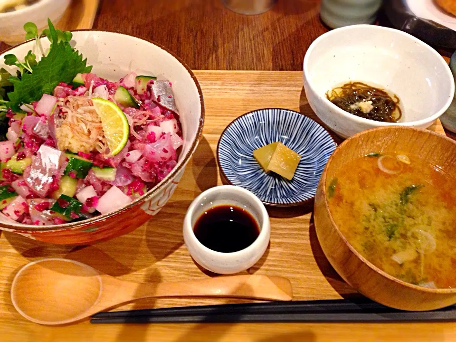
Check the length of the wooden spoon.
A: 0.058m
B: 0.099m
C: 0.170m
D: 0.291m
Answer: C
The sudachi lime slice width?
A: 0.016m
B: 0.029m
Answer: A
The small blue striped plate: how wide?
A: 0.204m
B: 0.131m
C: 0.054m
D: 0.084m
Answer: D
